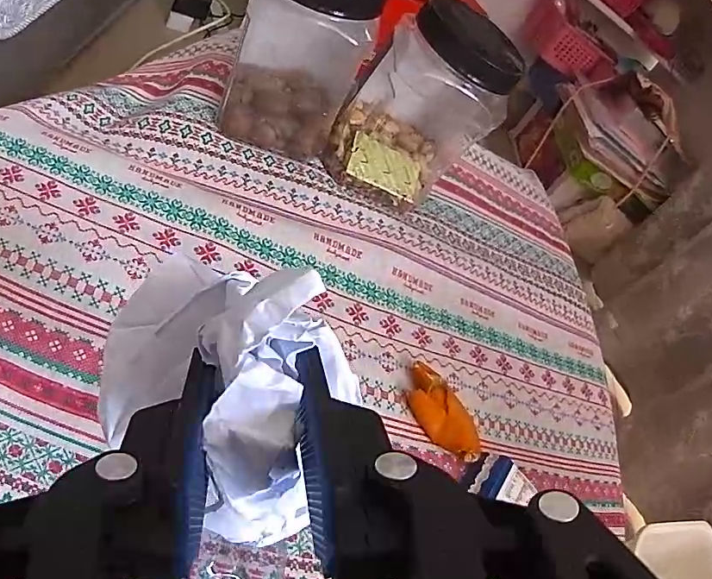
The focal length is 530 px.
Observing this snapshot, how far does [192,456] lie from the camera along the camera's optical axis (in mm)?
83

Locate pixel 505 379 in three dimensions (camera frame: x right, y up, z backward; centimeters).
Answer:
(12.6, -7.5, -42.8)

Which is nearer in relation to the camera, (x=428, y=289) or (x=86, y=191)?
(x=86, y=191)

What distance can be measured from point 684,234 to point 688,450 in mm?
407

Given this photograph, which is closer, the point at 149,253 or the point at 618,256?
the point at 149,253

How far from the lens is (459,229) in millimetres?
499

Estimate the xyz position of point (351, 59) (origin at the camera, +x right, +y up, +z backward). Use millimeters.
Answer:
(1, 165, -360)

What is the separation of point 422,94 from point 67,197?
0.855 ft

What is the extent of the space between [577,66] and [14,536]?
1.260m

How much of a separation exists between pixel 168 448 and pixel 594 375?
502 millimetres

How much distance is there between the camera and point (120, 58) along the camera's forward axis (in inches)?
29.42

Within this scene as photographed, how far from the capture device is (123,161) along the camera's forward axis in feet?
1.122

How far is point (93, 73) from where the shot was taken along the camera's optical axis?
2.295 ft

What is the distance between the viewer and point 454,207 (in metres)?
0.515

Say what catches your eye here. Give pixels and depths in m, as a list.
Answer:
- small box (500, 481): 0.345 m
- orange peel (440, 412): 0.356 m
- crumpled white paper (259, 407): 0.108 m

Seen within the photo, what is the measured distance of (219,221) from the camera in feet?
1.166

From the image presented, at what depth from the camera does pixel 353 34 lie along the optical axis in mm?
339

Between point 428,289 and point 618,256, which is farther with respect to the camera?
point 618,256
